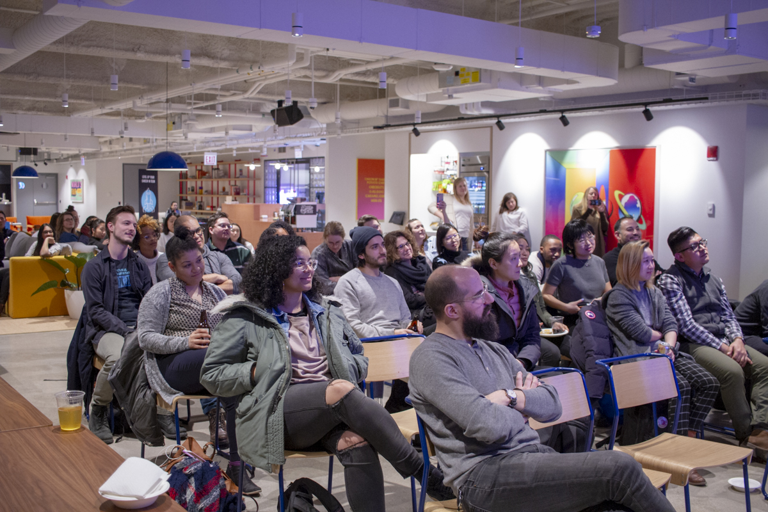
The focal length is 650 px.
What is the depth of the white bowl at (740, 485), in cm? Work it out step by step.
Opposite edges: (727, 482), (760, 487)
Physical size ≈ 18.7 cm
Size in pixels = sqrt((760 - 727)^2 + (487 - 482)^2) = 33 px
Distance = focal length * physical size / size in pixels = 650 * 18.7 / 33 = 368.3 cm
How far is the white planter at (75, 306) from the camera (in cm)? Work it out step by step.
Opposite edges: (71, 289), (76, 319)
Physical size ≈ 37.6 cm
Size in pixels = sqrt((76 - 71)^2 + (319 - 289)^2) = 30 px
Distance = focal length * physical size / size in pixels = 650 * 37.6 / 30 = 814.7 cm
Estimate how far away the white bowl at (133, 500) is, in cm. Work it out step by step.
Opposite edges: (103, 497), (168, 482)
Physical size ≈ 16.2 cm
Size in pixels = sqrt((168 - 103)^2 + (497 - 482)^2) = 67 px
Distance = focal length * physical size / size in pixels = 650 * 16.2 / 67 = 157.2 cm
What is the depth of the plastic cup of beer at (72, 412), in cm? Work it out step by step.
Opposite edges: (70, 390), (70, 430)
Physical size ≈ 13.4 cm
Size in pixels = 430 - 390 = 40 px
Distance = focal length * physical size / size in pixels = 650 * 13.4 / 40 = 217.8 cm
